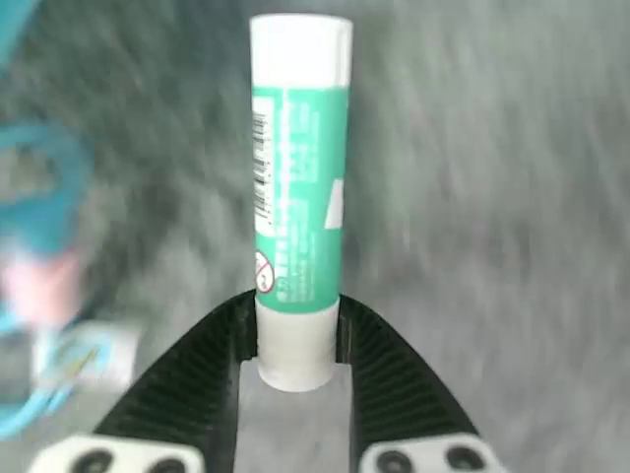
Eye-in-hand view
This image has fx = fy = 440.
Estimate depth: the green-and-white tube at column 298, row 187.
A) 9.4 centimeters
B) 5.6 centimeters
A)
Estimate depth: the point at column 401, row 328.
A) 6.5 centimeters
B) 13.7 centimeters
B)
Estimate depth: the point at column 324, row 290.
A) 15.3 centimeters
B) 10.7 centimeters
B)
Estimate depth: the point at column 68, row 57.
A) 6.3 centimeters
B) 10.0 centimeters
B)
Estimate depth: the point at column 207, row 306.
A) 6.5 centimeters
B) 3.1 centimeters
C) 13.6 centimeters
C)
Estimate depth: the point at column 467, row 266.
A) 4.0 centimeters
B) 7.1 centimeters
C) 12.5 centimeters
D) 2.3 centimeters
C)
